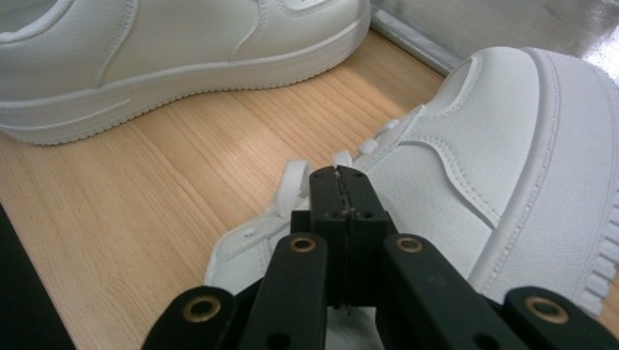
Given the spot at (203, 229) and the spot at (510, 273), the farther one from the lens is the spot at (203, 229).
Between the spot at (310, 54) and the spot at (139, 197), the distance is 15.3 centimetres.
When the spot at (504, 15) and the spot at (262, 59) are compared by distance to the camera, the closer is the spot at (262, 59).
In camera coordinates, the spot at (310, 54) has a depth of 23.4 centimetres.
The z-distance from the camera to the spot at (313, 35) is 22.5 centimetres.
